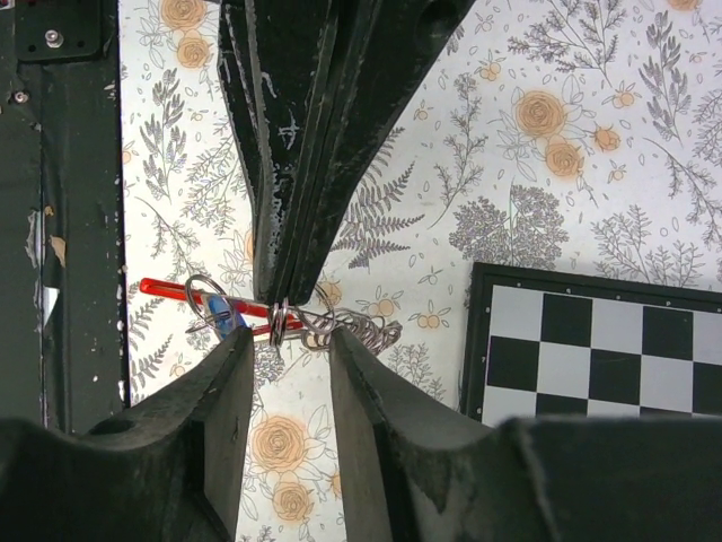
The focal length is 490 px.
How far apart sideways are the gripper tips and the chessboard seen at 589,344, and in what direction (centimetres)? Count right as positive.
20.9

what depth is the chessboard seen at 589,344 at
Give it in centimetres.
34.0

